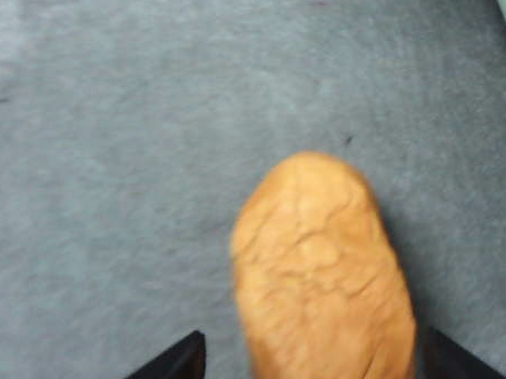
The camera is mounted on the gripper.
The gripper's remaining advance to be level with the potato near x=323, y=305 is 1.6 centimeters.
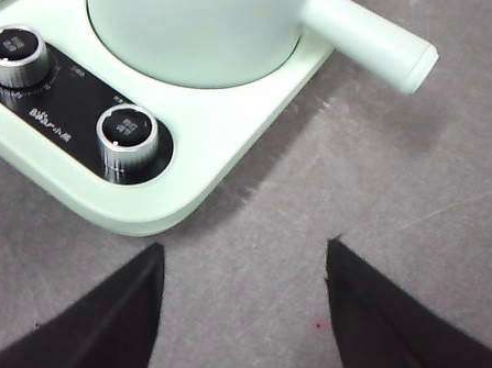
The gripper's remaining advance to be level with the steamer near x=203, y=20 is 17.5 centimeters.
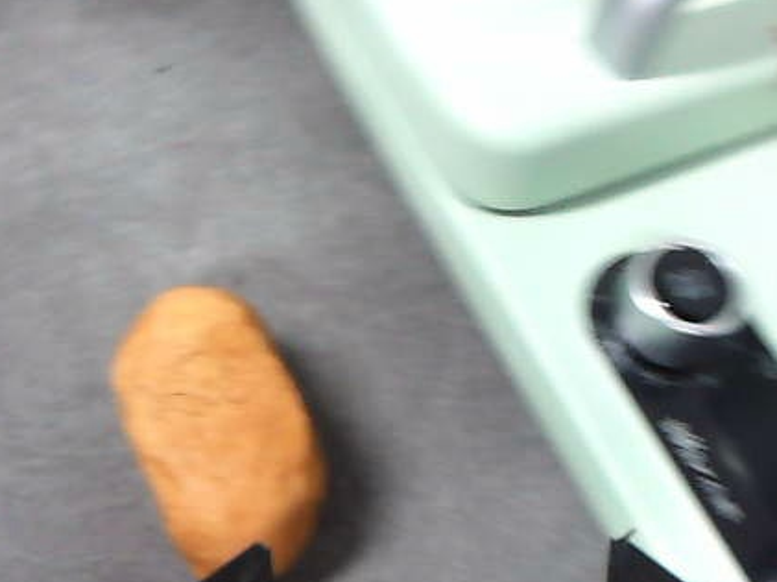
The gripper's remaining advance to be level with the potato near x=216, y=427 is 10.9 centimeters.
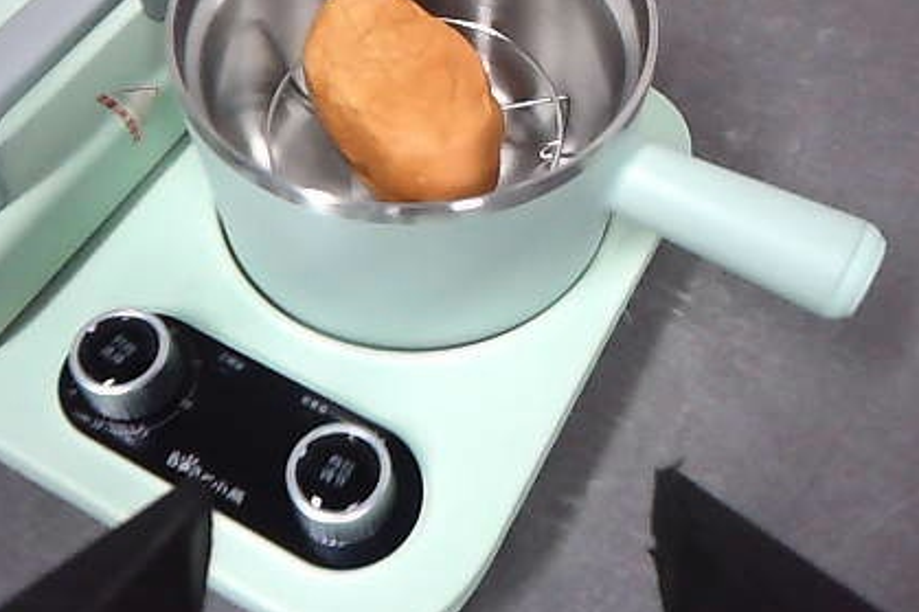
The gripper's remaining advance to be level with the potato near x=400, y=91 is 20.2 centimeters.
